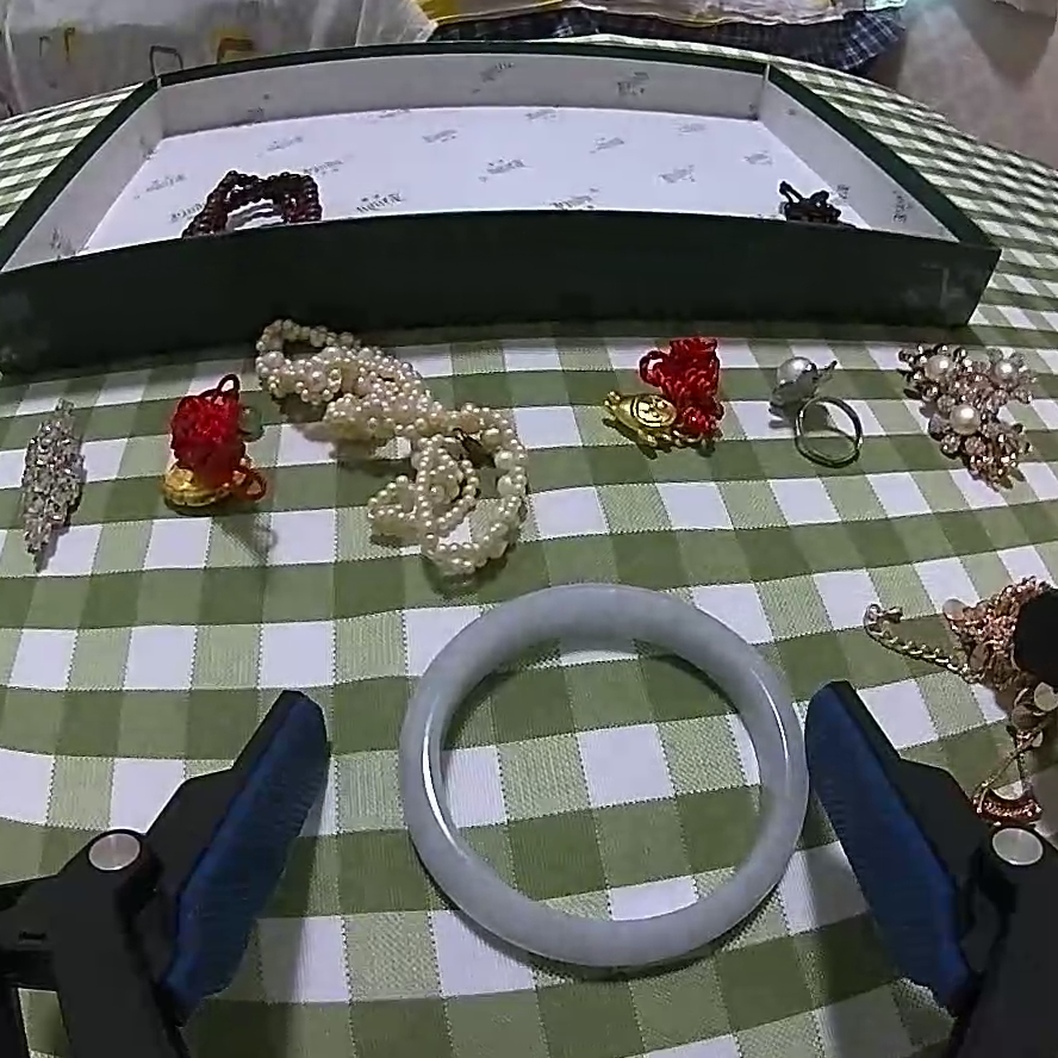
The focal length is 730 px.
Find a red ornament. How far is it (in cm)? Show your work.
Location: (686, 369)
Opposite edges: (676, 339), (684, 434)
Span in the image = sqrt((684 - 676)^2 + (434 - 339)^2) = 95 px
Real span ≈ 2.4 cm
Distance = focal length * real span / span in the image = 730 * 2.4 / 95 = 18.4 cm
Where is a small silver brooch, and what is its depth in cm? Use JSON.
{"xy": [51, 478], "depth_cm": 14.7}
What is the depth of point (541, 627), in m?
0.135
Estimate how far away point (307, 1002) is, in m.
0.089
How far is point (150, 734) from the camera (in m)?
0.115
